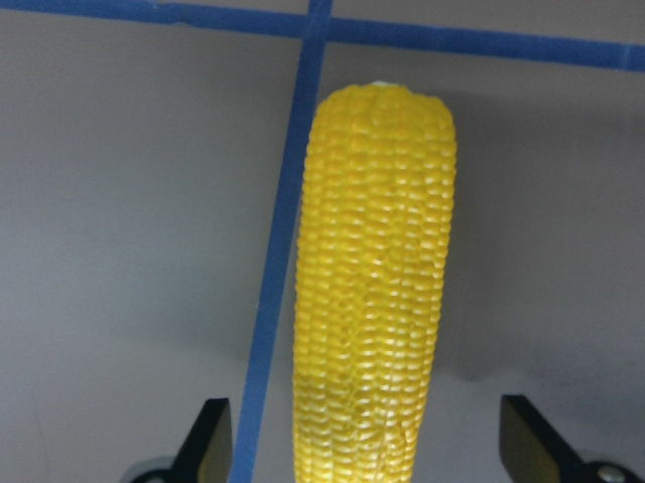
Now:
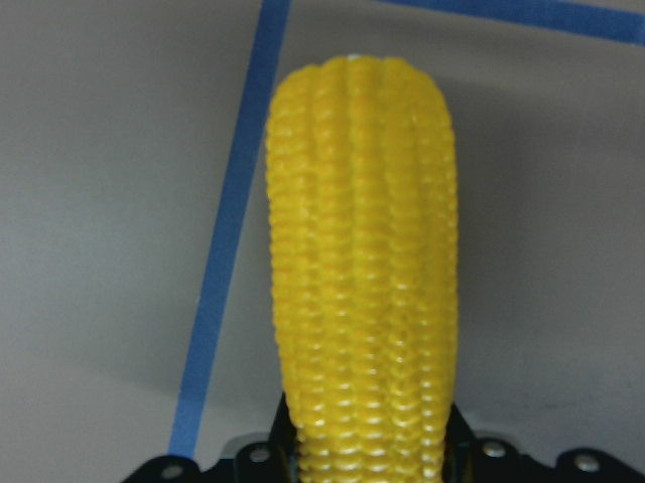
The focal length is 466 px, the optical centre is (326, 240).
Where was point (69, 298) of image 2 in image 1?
[150, 308]
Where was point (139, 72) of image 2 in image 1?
[201, 119]
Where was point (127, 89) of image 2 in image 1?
[191, 133]
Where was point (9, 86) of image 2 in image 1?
[95, 135]
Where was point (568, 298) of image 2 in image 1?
[574, 289]
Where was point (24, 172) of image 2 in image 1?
[110, 206]
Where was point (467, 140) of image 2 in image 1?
[478, 159]
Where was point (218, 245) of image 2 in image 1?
[272, 258]
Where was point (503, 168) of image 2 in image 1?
[510, 181]
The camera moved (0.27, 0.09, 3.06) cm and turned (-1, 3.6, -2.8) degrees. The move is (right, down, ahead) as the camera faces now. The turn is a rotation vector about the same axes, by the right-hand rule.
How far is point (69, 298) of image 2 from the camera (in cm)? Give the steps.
Match in image 1: (150, 308)
Lens distortion: small
Corrected for the turn = (150, 308) rotated by (1, -3.6, 2.8) degrees = (113, 292)
Shift in x = 113 - 69 = 44 px
Pixels from centre = 113 - 326 = -213 px
Depth = (focal length * move right - pixels from centre * move ahead) / shift = (466 * 0.27 - (-213) * 3.06) / 44 = (125.82 - (-651.78)) / 44 = 777.6 / 44 = 17.7 cm
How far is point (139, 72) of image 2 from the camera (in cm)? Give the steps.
Match in image 1: (201, 119)
Lens distortion: small
Corrected for the turn = (201, 119) rotated by (1, -3.6, 2.8) degrees = (175, 101)
Shift in x = 175 - 139 = 36 px
Pixels from centre = 175 - 326 = -151 px
Depth = (focal length * move right - pixels from centre * move ahead) / shift = (466 * 0.27 - (-151) * 3.06) / 36 = (125.82 - (-462.06)) / 36 = 587.88 / 36 = 16.3 cm
